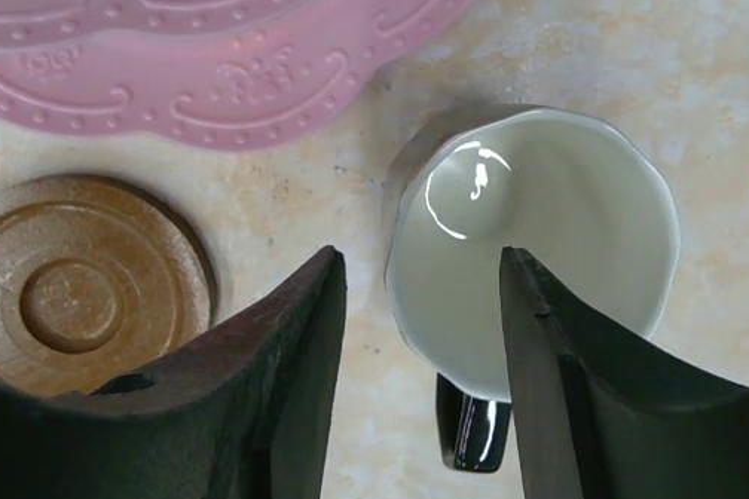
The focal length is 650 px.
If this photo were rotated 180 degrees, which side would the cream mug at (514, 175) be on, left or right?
left
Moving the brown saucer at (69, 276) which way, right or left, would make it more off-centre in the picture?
left
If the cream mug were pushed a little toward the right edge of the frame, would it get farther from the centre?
yes
